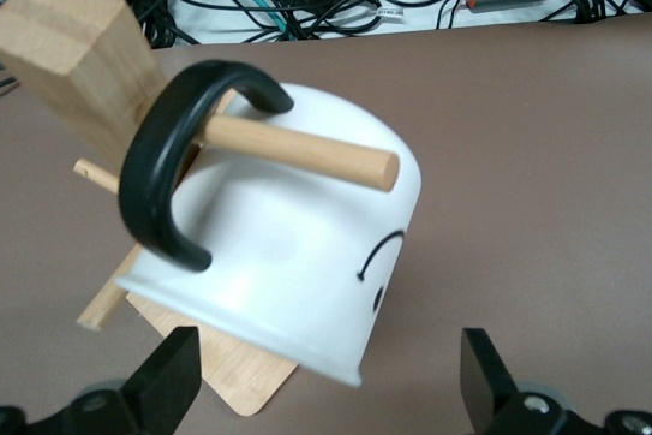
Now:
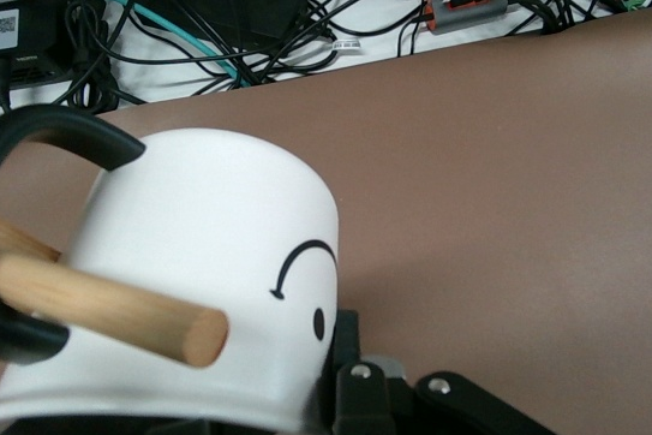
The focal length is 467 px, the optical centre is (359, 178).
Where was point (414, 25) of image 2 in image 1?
[455, 1]
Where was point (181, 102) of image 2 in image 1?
[233, 47]
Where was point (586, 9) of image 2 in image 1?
[619, 4]
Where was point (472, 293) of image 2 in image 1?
[486, 249]
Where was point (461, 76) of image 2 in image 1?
[495, 53]
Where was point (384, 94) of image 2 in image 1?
[422, 62]
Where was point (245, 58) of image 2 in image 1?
[295, 13]
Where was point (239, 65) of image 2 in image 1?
[289, 19]
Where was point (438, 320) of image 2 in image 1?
[453, 269]
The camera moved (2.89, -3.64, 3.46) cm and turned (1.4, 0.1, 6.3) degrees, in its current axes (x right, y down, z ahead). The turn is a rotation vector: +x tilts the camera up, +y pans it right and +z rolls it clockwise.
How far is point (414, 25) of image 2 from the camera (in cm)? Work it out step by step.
Match in image 1: (455, 1)
Lens distortion: small
With the camera's turn undone = (455, 1) rotated by (-1.4, -0.1, -6.3) degrees = (434, 5)
Shift in x = 434 - 414 = 20 px
Pixels from centre = 434 - 359 = 75 px
Depth = (focal length × move right - pixels from centre × move ahead) / shift = (467 × 2.89 - 75 × 3.46) / 20 = (1349.63 - 259.5) / 20 = 1090.13 / 20 = 54.5 cm
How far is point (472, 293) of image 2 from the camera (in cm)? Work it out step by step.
Match in image 1: (486, 249)
Lens distortion: small
With the camera's turn undone = (486, 249) rotated by (-1.4, -0.1, -6.3) degrees = (493, 246)
Shift in y = 246 - 293 = -47 px
Pixels from centre = 246 - 178 = 68 px
Depth = (focal length × move down - pixels from centre × move ahead) / shift = (467 × (-3.64) - 68 × 3.46) / (-47) = (-1699.88 - 235.28) / (-47) = -1935.16 / (-47) = 41.2 cm
